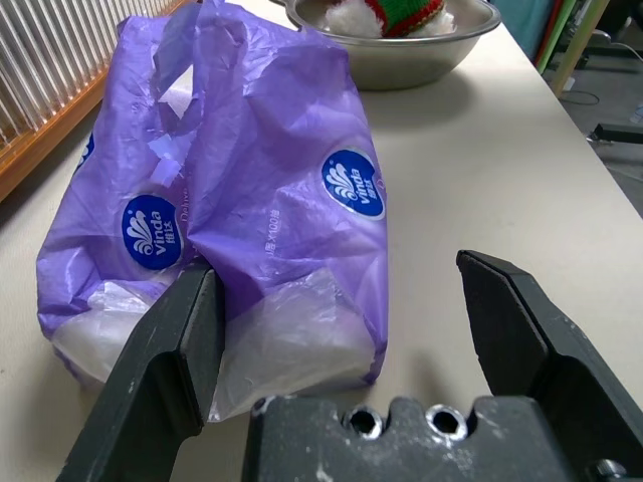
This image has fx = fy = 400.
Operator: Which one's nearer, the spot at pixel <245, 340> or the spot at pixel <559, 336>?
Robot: The spot at pixel <559, 336>.
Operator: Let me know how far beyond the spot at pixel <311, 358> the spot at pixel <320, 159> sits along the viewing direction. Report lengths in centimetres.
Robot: Around 2.6 cm.
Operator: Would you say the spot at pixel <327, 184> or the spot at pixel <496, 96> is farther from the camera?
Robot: The spot at pixel <496, 96>.
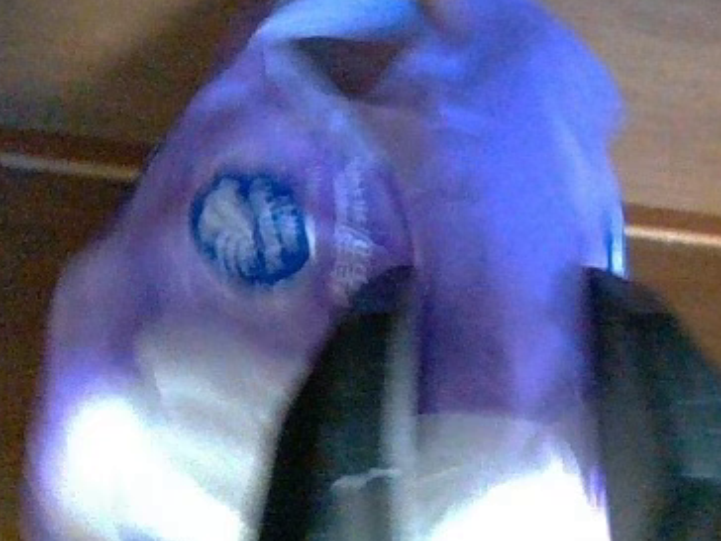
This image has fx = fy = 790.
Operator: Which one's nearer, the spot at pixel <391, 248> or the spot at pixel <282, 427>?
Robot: The spot at pixel <282, 427>.
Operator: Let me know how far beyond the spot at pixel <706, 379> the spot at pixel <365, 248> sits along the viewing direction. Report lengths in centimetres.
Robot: Around 3.3 cm.
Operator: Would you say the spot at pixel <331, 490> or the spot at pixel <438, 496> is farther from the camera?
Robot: The spot at pixel <438, 496>.
